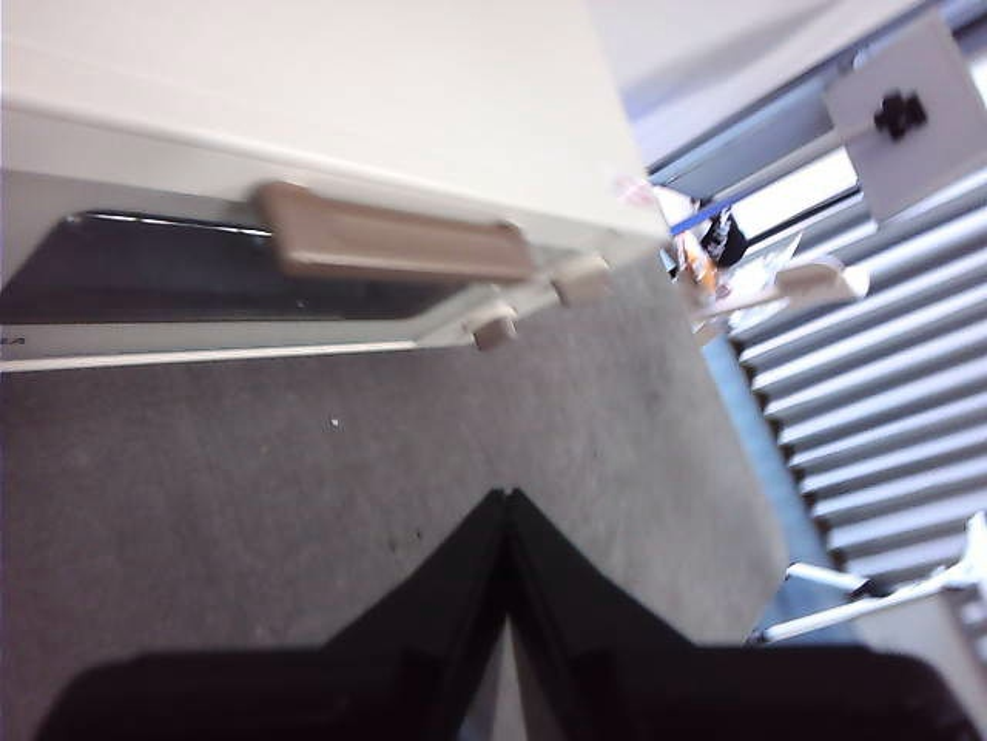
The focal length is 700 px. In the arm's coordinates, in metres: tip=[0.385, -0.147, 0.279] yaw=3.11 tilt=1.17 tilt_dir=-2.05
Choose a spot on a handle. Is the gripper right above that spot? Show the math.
Handle: pixel (386, 244)
Spot straight below the gripper: (26, 723)
Gap right in the image ≈ 0.009 m
Gap up in the image ≈ 0.127 m
Image right, in the arm's axes = (cos(yaw), sin(yaw)) = (cos(3.11), sin(3.11)) = (-1.000, 0.032)
Image up, in the arm's axes = (-sin(yaw), cos(yaw)) = (-0.032, -1.000)
Move = gap right · image right + gap up · image up = 0.009 · (-1.000, 0.032) + 0.127 · (-0.032, -1.000) = (-0.013, -0.127) m
New position = tip + move = (0.385, -0.147) + (-0.013, -0.127) = (0.372, -0.274) m
Distance to move = √((-0.013)² + (-0.127)²) = 0.128 m
Lined up (within 0.02 m)? 0.128 ≥ 0.02, so no
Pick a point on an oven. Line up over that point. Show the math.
Oven: pixel (341, 94)
Spot straight below the gripper: (26, 723)
Gap right in the image ≈ -0.025 m (measured in the arm's xy plane; from this camera angle, the point appears right of the landing spot)
Gap up in the image ≈ 0.160 m
Image right, in the arm's axes = (cos(yaw), sin(yaw)) = (cos(3.11), sin(3.11)) = (-1.000, 0.032)
Image up, in the arm's axes = (-sin(yaw), cos(yaw)) = (-0.032, -1.000)
Move = gap right · image right + gap up · image up = -0.025 · (-1.000, 0.032) + 0.160 · (-0.032, -1.000) = (0.020, -0.161) m
New position = tip + move = (0.385, -0.147) + (0.020, -0.161) = (0.405, -0.308) m
Distance to move = √(0.020² + (-0.161)²) = 0.162 m
Already lined up (within 0.02 m)? 0.162 ≥ 0.02, so no
